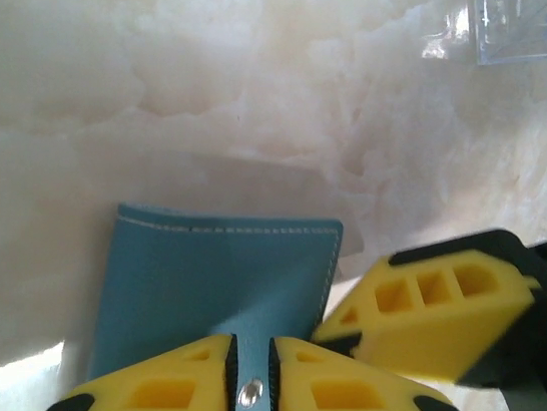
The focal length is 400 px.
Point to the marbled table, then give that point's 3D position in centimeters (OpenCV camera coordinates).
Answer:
(88,87), at (-3.9, -2.5, 8.1)

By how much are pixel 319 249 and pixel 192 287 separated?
41 millimetres

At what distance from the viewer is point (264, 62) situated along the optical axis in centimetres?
10.8

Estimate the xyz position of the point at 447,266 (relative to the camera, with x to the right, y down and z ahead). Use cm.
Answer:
(5.2, 1.8, 12.2)

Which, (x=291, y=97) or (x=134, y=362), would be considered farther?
(x=291, y=97)

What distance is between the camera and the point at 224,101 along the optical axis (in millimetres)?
104

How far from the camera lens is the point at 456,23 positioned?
162 mm

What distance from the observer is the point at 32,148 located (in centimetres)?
7.7

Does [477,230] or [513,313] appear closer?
[513,313]

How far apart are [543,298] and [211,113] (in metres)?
0.101

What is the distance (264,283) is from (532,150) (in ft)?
0.736

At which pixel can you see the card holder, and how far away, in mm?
(217, 278), 96 mm

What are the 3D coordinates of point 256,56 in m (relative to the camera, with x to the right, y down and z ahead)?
(-0.005, -0.040, 0.106)

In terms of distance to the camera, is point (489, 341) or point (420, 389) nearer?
point (420, 389)

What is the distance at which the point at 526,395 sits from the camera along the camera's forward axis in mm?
137

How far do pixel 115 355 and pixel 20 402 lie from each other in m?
0.028

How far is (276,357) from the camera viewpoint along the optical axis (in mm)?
80

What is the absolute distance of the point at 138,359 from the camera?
0.087 m

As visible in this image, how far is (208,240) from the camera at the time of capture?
0.302ft
